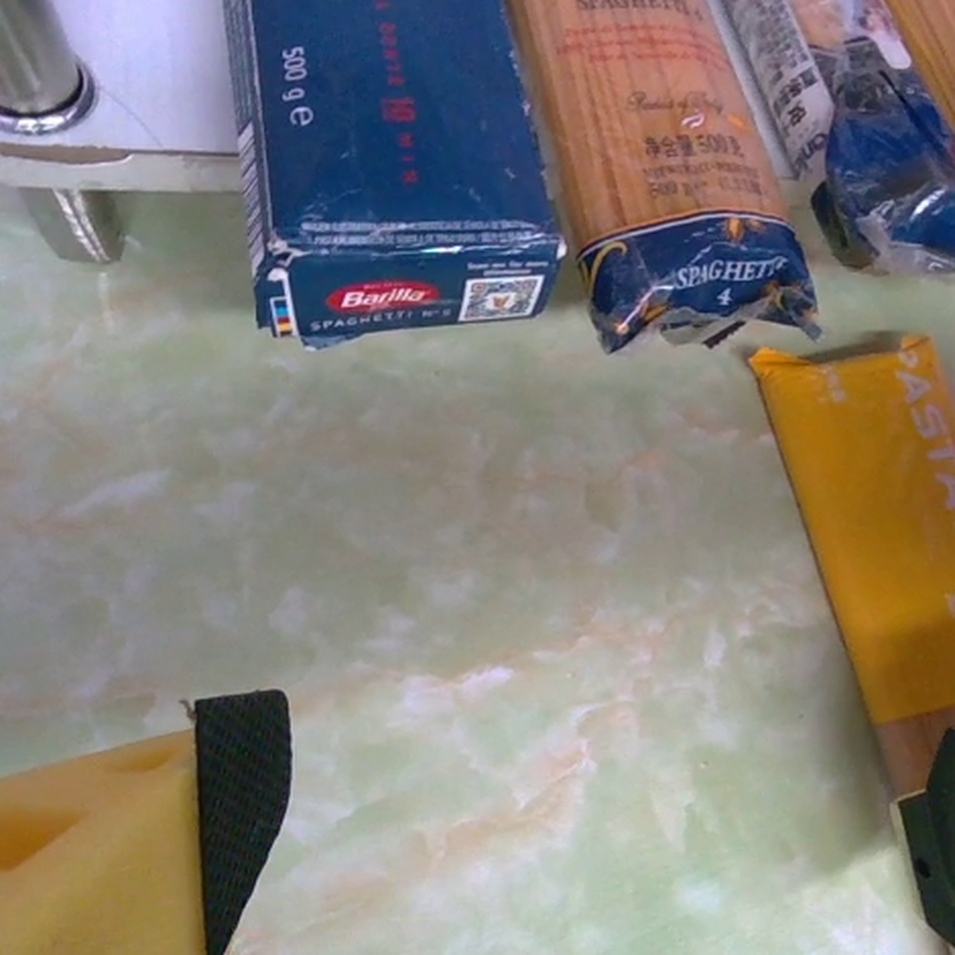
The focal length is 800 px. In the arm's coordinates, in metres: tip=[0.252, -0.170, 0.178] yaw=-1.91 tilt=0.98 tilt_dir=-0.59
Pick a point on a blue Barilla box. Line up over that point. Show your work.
Blue Barilla box: at (391, 163)
Going straight down, the gripper lands at: (414, 781)
Gap right in the picture ≈ -0.035 m
Gap up in the picture ≈ 0.129 m
Picture right, in the arm's axes = (cos(yaw), sin(yaw)) = (cos(-1.91), sin(-1.91)) = (-0.333, -0.943)
Picture up, in the arm's axes = (-sin(yaw), cos(yaw)) = (0.943, -0.333)
Move = gap right × picture right + gap up × picture up = -0.035 × (-0.333, -0.943) + 0.129 × (0.943, -0.333) = (0.133, -0.010) m
New position = tip + move = (0.252, -0.170) + (0.133, -0.010) = (0.385, -0.180) m
Distance to move = √(0.133² + (-0.010)²) = 0.133 m
Lined up to begin with (within 0.02 m)? 0.133 ≥ 0.02, so no
